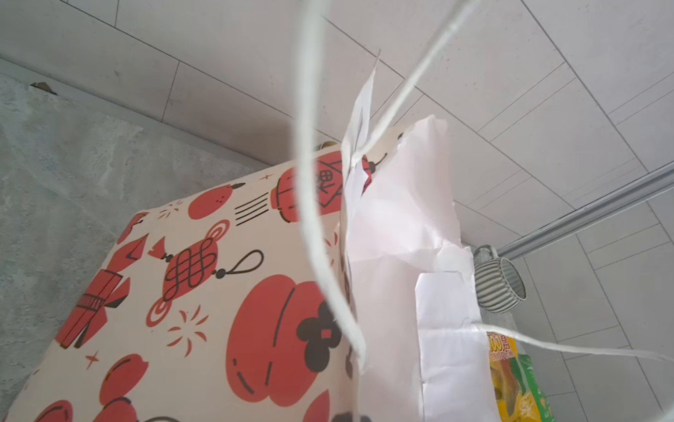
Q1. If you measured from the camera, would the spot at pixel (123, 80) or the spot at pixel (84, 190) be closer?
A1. the spot at pixel (84, 190)

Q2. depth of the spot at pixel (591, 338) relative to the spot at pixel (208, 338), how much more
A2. 51.4 centimetres

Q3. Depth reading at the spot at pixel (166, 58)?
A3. 38.3 centimetres

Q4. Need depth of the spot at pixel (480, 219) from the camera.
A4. 72.8 centimetres

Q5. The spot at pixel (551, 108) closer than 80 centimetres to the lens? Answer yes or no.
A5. yes

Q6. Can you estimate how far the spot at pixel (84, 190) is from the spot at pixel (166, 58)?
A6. 16.1 centimetres

